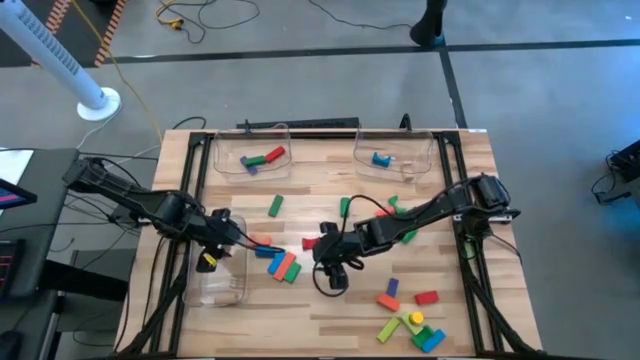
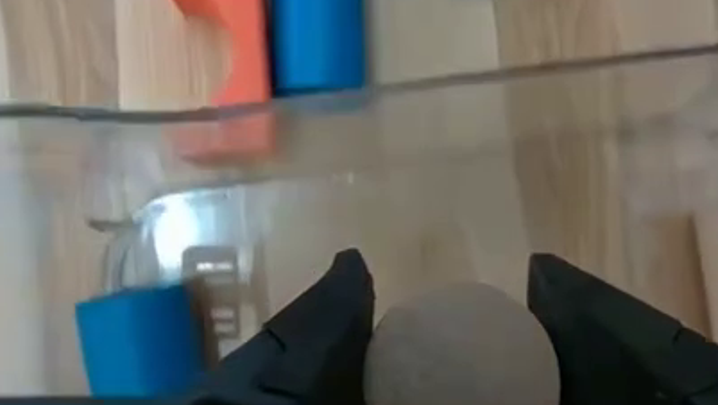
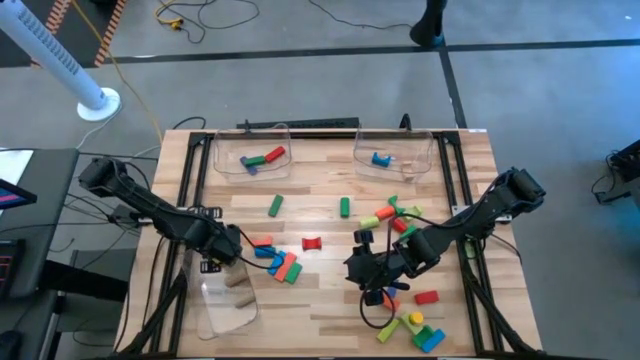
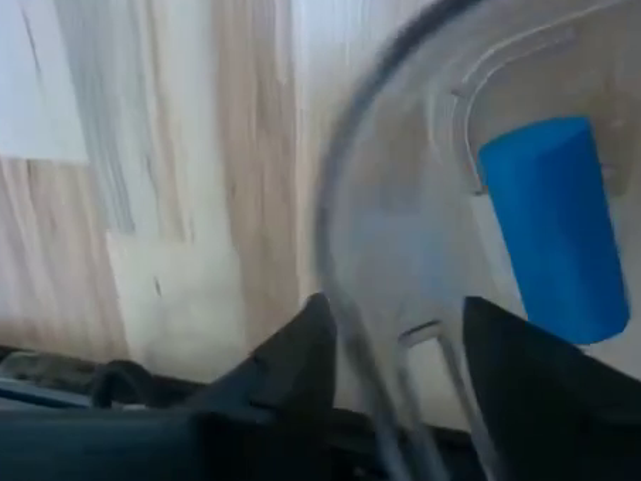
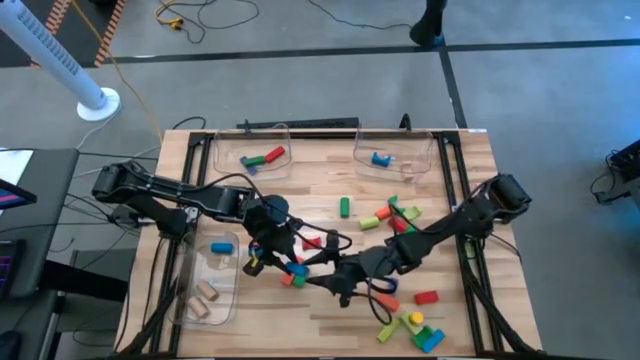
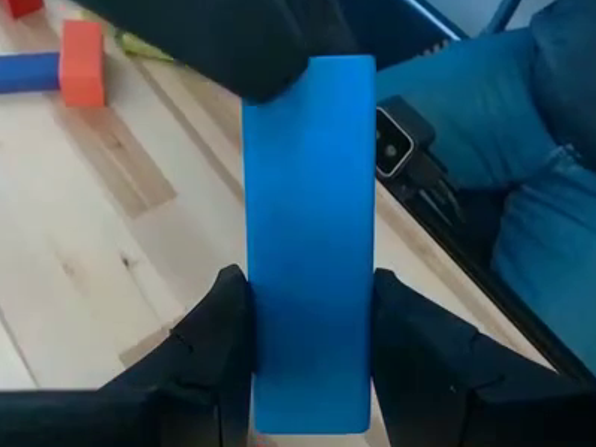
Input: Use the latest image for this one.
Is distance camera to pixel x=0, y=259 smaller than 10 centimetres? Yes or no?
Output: No.
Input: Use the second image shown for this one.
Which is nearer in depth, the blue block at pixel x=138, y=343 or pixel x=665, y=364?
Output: Pixel x=665, y=364.
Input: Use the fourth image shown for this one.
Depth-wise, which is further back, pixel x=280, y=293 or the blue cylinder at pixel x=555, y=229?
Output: Pixel x=280, y=293.
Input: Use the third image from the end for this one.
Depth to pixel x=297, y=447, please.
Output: 6.7 centimetres.
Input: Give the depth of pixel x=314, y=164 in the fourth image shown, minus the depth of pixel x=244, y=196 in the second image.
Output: -3.3 centimetres.
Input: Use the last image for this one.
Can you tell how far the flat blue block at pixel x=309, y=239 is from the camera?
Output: 9.1 centimetres.
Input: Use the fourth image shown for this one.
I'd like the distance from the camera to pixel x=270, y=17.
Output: 14.6 centimetres.
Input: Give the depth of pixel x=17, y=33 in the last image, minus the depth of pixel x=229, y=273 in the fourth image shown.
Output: 17.1 centimetres.
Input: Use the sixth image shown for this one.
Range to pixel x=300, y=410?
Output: 9.8 centimetres.
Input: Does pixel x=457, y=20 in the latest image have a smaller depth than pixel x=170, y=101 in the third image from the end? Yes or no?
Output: No.
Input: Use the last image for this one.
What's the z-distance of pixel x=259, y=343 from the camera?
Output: 9.5 centimetres.
